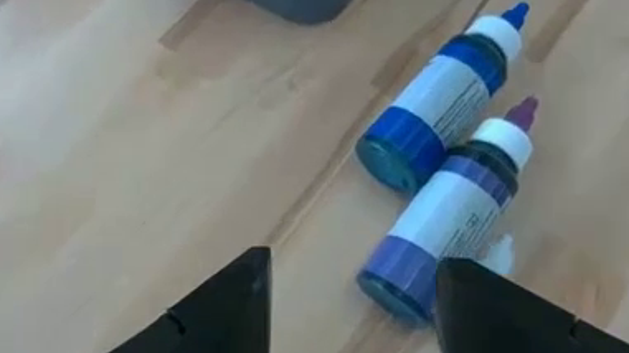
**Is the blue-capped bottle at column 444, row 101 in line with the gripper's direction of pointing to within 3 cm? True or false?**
False

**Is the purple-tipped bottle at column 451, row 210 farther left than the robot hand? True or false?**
False

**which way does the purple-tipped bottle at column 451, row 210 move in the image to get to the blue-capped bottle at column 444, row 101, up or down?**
up

